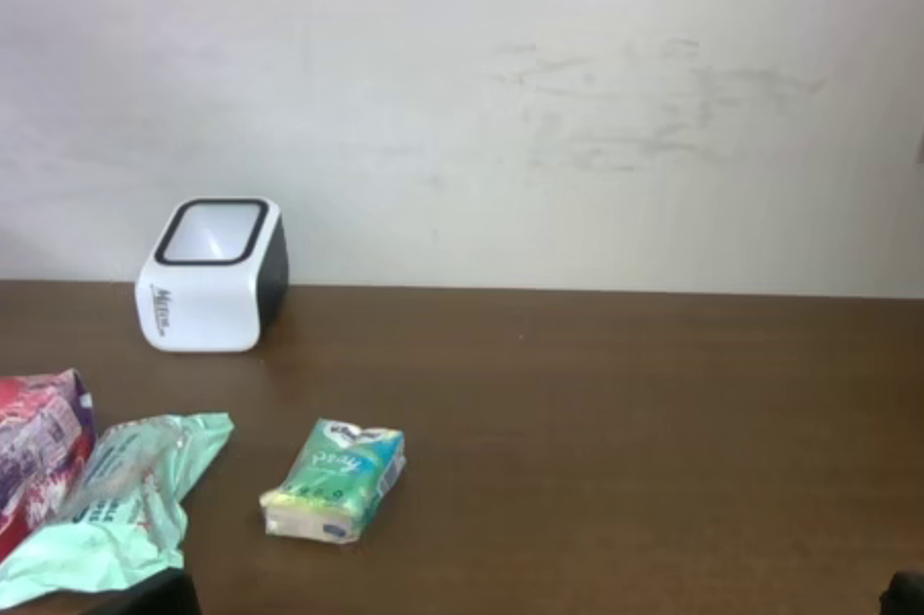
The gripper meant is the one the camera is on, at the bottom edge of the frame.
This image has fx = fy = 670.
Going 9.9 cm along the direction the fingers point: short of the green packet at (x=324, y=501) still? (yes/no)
Yes.
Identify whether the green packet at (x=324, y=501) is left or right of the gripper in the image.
Left.
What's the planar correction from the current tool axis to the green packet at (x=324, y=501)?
Left by 10.1 cm, then down by 12.3 cm.
